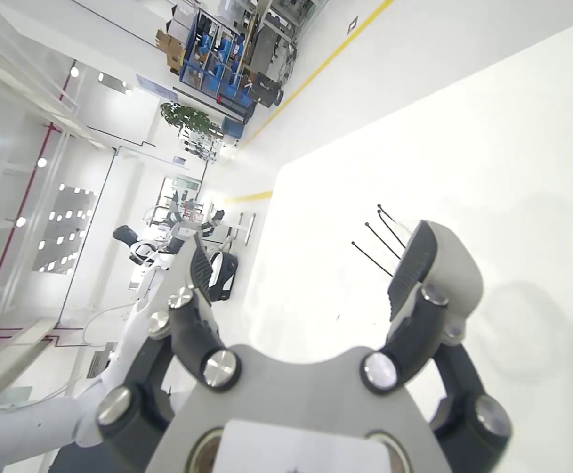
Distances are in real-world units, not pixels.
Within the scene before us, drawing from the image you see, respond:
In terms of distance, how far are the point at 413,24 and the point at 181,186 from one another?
625.3 cm

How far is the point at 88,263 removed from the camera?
222.75 inches

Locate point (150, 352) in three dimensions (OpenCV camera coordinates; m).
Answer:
(-0.046, 0.039, 0.079)

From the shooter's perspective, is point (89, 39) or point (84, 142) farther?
point (84, 142)

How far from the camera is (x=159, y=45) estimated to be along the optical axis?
3.63m

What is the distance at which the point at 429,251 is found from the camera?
0.08m

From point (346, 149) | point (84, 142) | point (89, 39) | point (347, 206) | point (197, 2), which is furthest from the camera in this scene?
point (84, 142)

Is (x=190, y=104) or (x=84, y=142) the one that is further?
(x=84, y=142)

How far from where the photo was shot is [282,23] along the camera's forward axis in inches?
124.77

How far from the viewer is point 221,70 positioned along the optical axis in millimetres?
3922

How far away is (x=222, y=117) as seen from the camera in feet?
15.82

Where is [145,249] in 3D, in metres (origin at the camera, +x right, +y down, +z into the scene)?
(-1.723, 0.147, 2.749)

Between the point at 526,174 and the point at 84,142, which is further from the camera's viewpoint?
the point at 84,142

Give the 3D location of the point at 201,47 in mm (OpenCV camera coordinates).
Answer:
(-1548, -3476, 3713)

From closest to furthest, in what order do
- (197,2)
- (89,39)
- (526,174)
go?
(526,174), (89,39), (197,2)

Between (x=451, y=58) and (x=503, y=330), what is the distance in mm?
1411

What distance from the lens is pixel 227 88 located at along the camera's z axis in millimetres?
4137

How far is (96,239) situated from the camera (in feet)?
18.70

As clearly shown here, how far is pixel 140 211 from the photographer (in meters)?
6.03

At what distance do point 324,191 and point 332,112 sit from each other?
1.70m

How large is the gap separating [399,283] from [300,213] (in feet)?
1.64

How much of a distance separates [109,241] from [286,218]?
22.449ft

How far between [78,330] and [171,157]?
15.741 ft
